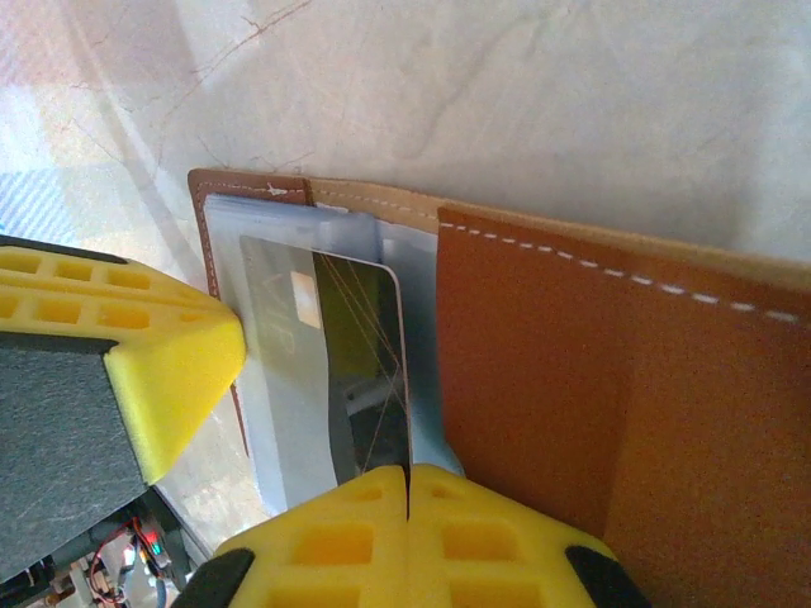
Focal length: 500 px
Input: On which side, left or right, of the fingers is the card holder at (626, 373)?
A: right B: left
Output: A
